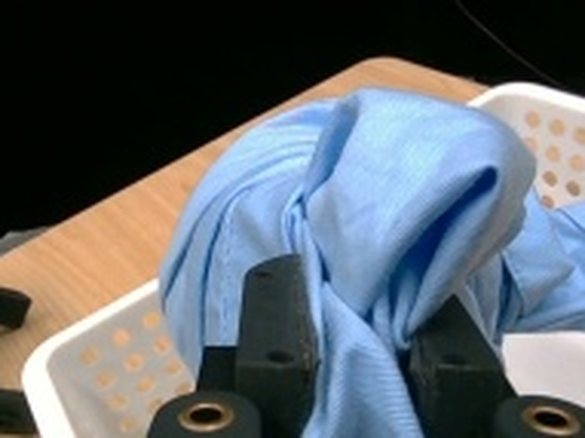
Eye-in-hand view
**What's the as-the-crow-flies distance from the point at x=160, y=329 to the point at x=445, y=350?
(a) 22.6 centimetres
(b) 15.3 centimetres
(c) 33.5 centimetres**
(a)

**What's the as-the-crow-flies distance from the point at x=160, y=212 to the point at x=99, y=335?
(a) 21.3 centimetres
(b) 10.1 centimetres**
(a)

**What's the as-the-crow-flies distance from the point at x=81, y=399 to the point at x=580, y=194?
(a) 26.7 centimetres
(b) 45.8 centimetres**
(a)

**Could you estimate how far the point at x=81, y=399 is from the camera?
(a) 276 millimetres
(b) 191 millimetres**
(a)

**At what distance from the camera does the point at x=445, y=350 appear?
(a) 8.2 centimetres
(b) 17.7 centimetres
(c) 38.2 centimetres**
(a)

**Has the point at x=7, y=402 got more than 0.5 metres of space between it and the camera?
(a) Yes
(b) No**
(b)

